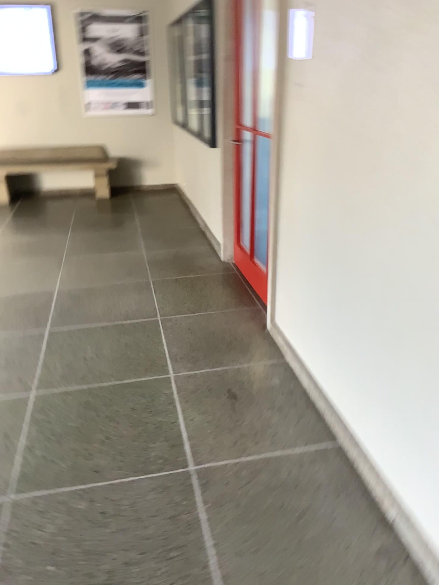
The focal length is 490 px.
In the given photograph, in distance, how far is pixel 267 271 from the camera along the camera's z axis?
294 centimetres

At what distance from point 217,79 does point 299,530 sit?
10.5 ft

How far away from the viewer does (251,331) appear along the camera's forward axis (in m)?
3.02

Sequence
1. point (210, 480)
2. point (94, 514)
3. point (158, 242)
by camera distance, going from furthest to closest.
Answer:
point (158, 242) > point (210, 480) > point (94, 514)

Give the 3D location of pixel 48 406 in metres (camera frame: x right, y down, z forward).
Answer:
(-0.81, 0.55, 2.33)

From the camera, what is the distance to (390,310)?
5.43 feet

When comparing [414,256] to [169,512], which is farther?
[169,512]

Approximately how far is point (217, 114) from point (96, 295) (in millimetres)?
1700

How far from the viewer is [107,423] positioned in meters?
2.23

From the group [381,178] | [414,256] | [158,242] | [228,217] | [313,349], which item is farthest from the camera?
[158,242]

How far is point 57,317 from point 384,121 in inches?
92.9

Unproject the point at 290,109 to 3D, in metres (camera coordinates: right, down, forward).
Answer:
(0.35, -0.90, 2.44)

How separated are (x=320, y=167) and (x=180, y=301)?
159cm

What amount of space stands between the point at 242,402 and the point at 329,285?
706mm

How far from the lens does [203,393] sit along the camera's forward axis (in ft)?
8.00

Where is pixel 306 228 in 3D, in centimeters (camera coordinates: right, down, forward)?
(41, -29, 233)

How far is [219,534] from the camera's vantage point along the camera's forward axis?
5.51 feet

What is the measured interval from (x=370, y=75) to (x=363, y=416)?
48.6 inches

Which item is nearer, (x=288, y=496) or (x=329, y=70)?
(x=288, y=496)

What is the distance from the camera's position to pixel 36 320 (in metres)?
3.16

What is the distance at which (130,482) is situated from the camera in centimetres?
190

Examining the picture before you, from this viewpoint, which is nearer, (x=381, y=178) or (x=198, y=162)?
(x=381, y=178)

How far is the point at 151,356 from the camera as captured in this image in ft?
9.04
